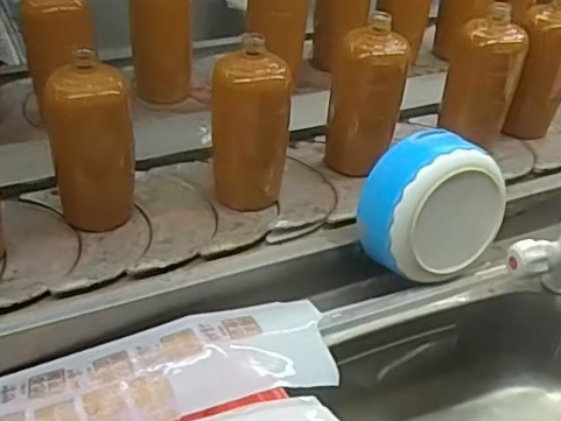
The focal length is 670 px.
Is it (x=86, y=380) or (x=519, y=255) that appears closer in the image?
(x=86, y=380)

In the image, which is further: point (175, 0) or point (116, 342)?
point (175, 0)

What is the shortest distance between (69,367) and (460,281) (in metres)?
0.417

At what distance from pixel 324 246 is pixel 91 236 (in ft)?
0.825

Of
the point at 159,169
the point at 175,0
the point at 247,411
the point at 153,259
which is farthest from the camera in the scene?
the point at 175,0

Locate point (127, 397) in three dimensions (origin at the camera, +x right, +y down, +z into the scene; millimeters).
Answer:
(-131, 160, 560)

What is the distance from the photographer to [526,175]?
874mm

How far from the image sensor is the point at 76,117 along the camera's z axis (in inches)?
25.31

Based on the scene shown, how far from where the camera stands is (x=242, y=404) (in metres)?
0.560

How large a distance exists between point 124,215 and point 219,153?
12.7cm

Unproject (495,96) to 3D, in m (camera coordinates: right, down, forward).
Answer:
(0.266, -0.142, 0.854)

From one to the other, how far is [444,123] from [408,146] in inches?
8.65

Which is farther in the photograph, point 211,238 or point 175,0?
point 175,0

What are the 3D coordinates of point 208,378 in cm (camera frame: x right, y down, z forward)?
(-6.5, 14.8, 58.2)

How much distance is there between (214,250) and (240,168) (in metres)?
0.104

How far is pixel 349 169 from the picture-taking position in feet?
2.821

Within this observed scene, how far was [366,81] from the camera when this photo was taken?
30.48 inches

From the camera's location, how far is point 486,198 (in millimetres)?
693

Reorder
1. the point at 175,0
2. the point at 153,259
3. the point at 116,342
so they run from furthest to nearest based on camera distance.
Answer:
1. the point at 175,0
2. the point at 153,259
3. the point at 116,342

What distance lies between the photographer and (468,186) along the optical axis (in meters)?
0.676

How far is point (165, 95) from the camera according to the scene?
986mm

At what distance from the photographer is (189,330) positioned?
62.9 centimetres

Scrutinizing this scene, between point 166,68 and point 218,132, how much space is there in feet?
0.940
